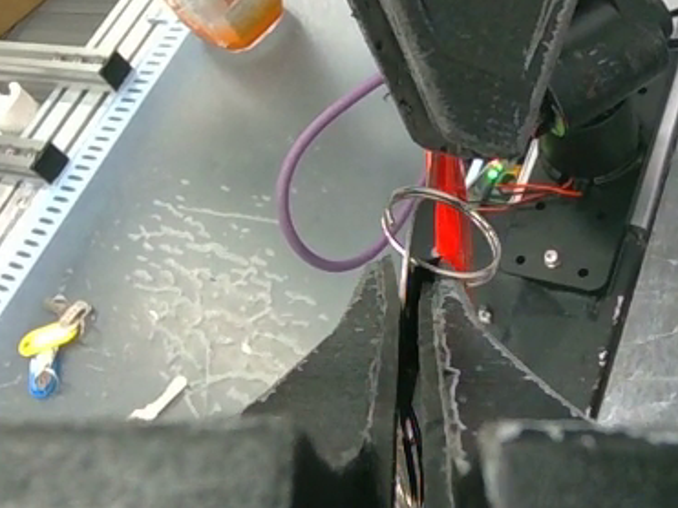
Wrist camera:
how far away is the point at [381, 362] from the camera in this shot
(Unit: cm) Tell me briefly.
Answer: Estimated at 9.6 centimeters.
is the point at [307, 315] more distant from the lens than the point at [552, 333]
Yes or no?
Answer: yes
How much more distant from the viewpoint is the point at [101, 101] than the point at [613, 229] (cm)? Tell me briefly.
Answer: The point at [101, 101] is farther by 29.3 centimeters.
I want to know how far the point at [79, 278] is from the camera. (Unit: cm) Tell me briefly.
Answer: Roughly 64.3 centimeters.
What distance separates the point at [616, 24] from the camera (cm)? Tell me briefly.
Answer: Somewhere near 37.4 centimeters.
